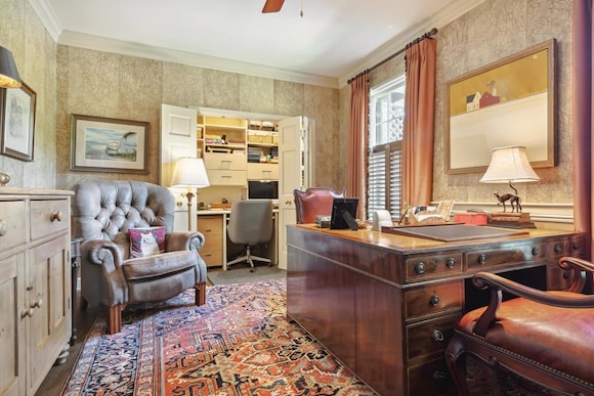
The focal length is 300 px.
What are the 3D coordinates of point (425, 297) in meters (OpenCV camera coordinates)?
(0.53, 0.41, 1.26)

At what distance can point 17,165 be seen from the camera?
245 centimetres

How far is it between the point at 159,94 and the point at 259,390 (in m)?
3.56

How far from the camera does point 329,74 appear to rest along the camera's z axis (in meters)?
4.57

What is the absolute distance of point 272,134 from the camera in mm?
5351

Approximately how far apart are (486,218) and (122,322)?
277 cm

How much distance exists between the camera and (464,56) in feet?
8.95

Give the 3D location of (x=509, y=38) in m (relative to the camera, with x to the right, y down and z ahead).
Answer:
(1.65, -1.24, 2.38)

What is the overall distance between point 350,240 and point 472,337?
2.10ft

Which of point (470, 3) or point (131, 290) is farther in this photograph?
point (470, 3)

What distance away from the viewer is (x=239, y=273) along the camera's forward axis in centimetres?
390

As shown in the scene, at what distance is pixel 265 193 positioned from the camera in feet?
17.0

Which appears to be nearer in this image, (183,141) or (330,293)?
(330,293)

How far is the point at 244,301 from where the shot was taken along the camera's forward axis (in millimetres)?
2831

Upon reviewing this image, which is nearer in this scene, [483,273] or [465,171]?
[483,273]

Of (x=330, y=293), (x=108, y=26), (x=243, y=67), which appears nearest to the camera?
(x=330, y=293)

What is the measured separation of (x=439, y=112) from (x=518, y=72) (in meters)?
0.73

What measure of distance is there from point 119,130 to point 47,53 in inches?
36.7

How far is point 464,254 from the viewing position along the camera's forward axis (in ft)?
4.43

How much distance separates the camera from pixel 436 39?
3012 mm

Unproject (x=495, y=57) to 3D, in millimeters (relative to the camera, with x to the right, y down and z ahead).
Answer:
(1600, -1132, 2479)

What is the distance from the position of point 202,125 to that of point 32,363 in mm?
4062

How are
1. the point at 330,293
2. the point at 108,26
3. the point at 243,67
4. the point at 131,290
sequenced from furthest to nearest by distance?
the point at 243,67, the point at 108,26, the point at 131,290, the point at 330,293
